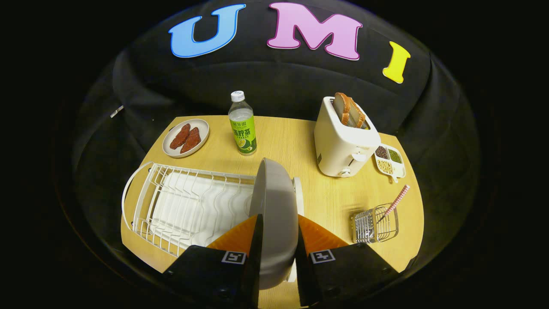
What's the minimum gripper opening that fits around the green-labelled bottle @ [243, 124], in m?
0.059
